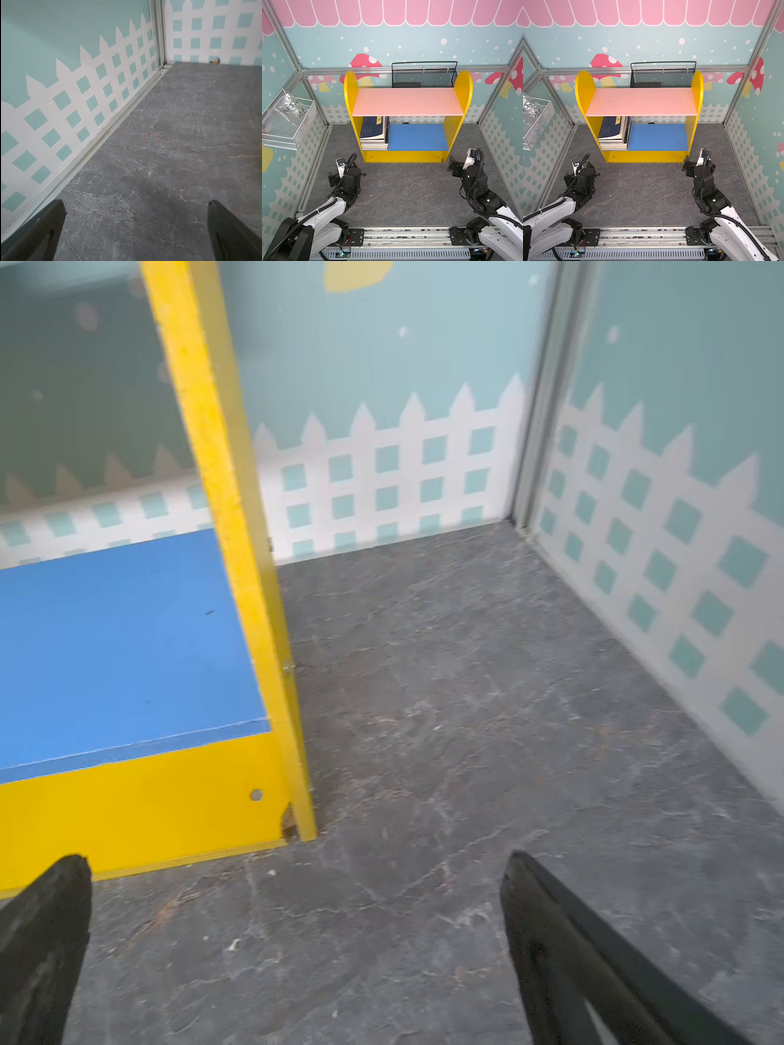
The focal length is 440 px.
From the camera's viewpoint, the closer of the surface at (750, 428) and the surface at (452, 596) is the surface at (750, 428).
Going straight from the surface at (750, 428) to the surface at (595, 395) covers 16.8 cm.
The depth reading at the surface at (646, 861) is 33.3 cm.
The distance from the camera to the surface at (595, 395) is 50.3 cm.
